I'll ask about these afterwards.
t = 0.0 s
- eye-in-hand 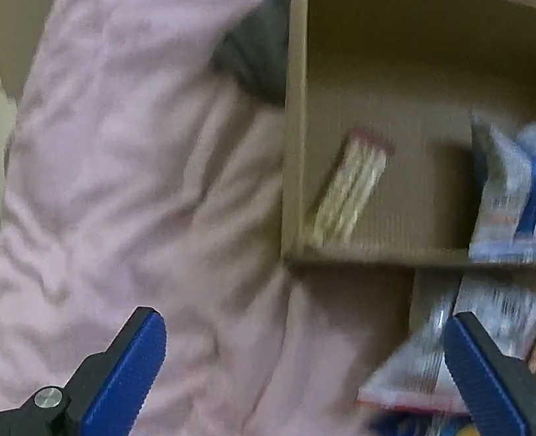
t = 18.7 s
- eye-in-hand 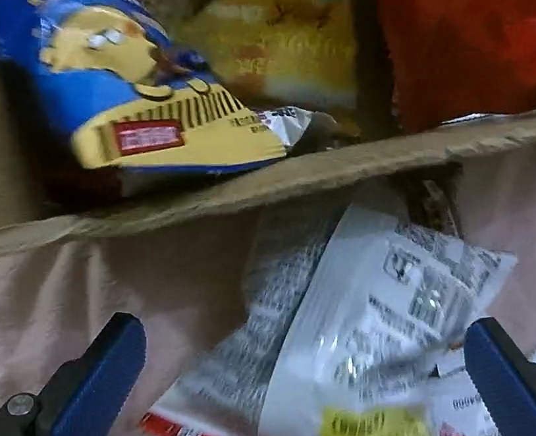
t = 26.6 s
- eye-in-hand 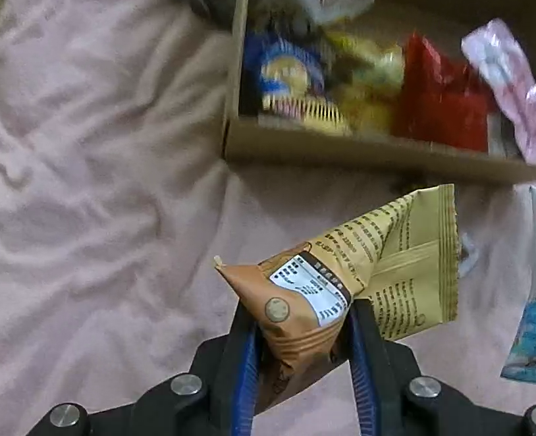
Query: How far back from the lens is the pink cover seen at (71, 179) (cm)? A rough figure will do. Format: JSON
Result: {"estimate_cm": 25}
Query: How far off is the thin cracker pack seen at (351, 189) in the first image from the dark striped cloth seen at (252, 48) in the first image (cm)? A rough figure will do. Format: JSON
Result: {"estimate_cm": 15}
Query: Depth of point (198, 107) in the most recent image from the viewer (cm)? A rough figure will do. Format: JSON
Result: {"estimate_cm": 30}
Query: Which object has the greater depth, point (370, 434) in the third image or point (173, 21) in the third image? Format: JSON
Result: {"estimate": "point (173, 21) in the third image"}
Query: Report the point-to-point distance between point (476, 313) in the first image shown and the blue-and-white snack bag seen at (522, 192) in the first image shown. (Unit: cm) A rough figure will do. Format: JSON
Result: {"estimate_cm": 11}
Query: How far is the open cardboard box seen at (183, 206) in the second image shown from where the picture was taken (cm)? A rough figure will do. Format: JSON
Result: {"estimate_cm": 8}
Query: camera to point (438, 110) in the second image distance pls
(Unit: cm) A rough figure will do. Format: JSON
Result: {"estimate_cm": 13}
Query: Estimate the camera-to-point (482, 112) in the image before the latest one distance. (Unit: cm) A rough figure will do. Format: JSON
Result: {"estimate_cm": 12}
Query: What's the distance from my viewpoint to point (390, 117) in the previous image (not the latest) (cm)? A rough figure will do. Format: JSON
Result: {"estimate_cm": 16}
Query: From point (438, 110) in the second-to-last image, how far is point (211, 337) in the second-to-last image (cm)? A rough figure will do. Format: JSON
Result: {"estimate_cm": 12}
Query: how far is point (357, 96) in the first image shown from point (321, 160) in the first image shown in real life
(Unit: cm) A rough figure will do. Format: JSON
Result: {"estimate_cm": 6}
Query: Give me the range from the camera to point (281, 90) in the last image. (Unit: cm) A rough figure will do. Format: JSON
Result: {"estimate_cm": 24}
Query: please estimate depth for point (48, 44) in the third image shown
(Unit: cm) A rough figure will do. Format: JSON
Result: {"estimate_cm": 30}
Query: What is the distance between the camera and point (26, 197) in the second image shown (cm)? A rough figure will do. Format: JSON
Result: {"estimate_cm": 12}
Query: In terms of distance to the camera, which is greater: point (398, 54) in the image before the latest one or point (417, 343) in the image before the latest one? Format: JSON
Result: {"estimate": "point (398, 54) in the image before the latest one"}
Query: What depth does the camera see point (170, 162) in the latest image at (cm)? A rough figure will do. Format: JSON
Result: {"estimate_cm": 27}
